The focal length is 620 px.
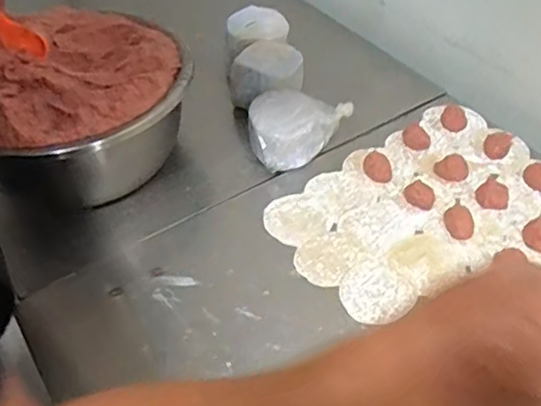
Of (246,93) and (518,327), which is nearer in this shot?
(518,327)

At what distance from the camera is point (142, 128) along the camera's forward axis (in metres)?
0.63

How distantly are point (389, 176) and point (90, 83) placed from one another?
1.119 ft

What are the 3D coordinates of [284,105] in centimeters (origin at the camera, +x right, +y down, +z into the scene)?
(1.7, -11.8, 74.1)

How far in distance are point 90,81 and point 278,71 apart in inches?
9.22

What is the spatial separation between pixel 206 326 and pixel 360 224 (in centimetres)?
20.0

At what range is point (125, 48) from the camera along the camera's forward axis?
2.260 ft

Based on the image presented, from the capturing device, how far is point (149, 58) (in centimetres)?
67.3

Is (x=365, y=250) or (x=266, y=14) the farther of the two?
(x=266, y=14)

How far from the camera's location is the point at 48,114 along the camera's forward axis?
610 mm

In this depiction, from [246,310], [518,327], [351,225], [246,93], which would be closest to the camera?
[518,327]

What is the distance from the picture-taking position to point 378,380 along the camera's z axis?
0.29 m

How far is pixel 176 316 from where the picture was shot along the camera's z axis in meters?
0.60

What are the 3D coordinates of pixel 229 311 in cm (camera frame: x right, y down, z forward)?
(-4.0, 10.6, 60.3)

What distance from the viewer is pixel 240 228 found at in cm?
67.4

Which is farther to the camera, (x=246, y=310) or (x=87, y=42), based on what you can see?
(x=87, y=42)

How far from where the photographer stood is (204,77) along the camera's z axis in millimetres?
1049

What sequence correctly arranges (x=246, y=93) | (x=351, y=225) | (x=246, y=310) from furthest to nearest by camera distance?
(x=246, y=93) > (x=351, y=225) > (x=246, y=310)

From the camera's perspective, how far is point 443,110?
79.1 cm

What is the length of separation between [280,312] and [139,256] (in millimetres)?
171

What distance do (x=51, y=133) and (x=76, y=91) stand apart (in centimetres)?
4.8

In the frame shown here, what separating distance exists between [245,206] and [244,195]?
0.02 metres

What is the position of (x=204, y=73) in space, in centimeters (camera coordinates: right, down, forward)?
(-11.2, -22.0, 105.1)
